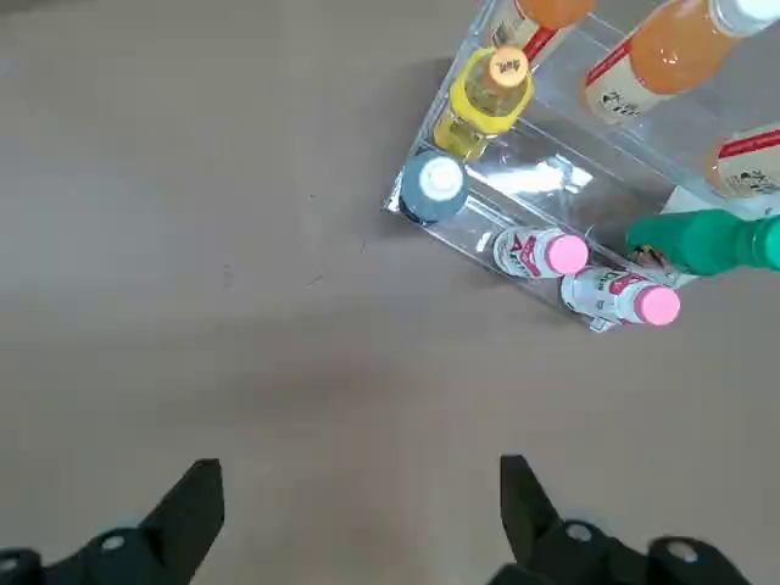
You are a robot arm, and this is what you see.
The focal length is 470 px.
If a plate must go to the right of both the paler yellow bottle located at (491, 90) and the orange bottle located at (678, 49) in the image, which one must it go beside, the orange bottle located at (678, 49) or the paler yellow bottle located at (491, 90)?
The orange bottle.
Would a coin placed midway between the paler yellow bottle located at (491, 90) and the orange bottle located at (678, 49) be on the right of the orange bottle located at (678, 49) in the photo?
No.
